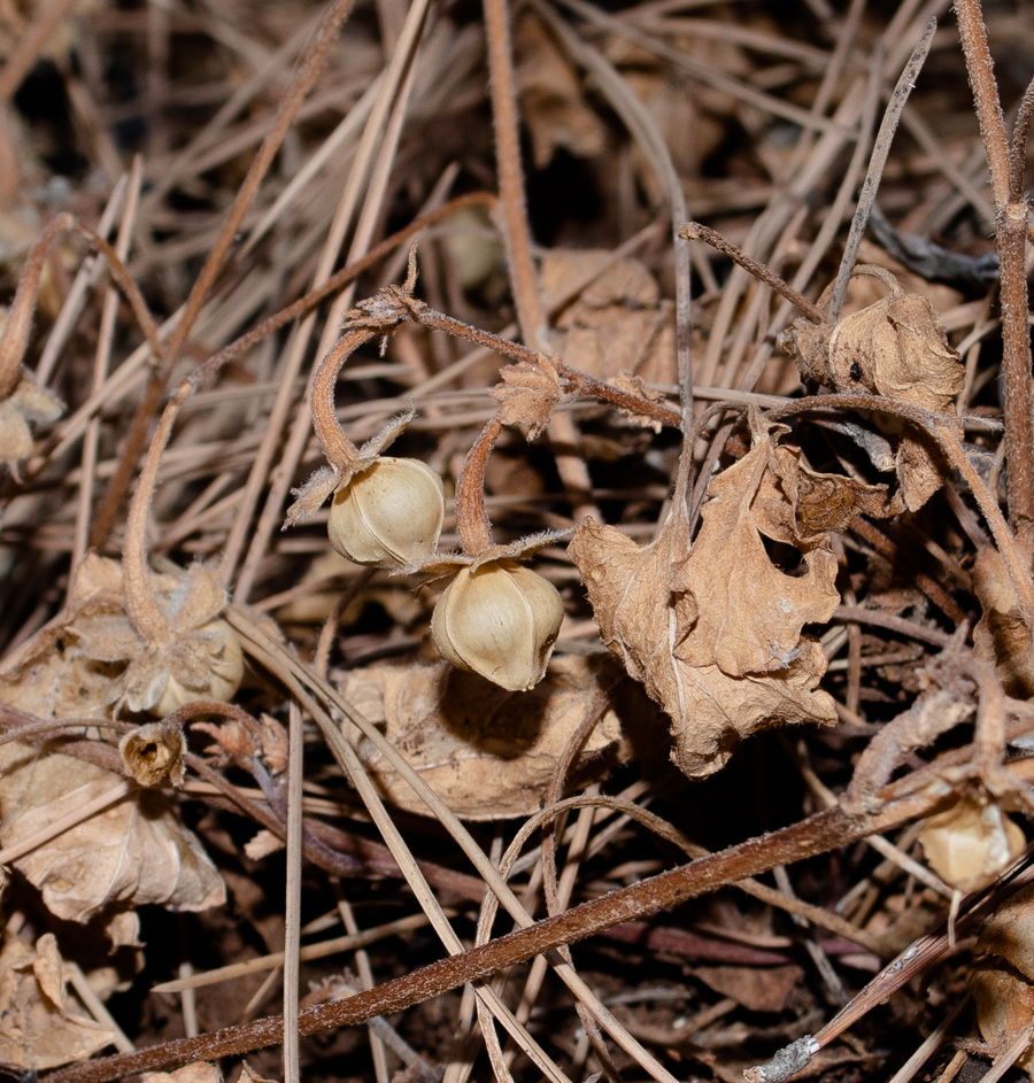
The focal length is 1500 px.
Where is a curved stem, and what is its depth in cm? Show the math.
Location: (138, 536)
Opposite edges: (147, 642), (184, 387)
Size in pixels = √((184 − 147)² + (642 − 387)²) = 258 px
Physical size ≈ 1.3 cm
Depth = focal length × physical size / size in pixels = 1500 × 1.3 / 258 = 7.6 cm
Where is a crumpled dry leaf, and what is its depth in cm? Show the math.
Location: (712, 617)
Opposite edges: (674, 513), (754, 730)
Size in pixels = √((754 − 674)² + (730 − 513)²) = 231 px
Physical size ≈ 1.0 cm
Depth = focal length × physical size / size in pixels = 1500 × 1.0 / 231 = 6.5 cm
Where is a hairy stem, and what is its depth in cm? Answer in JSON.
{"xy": [476, 493], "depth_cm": 6.7}
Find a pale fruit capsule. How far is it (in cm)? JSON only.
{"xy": [499, 623], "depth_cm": 6.5}
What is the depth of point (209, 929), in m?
0.085
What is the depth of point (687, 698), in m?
0.066
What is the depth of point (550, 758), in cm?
7.6
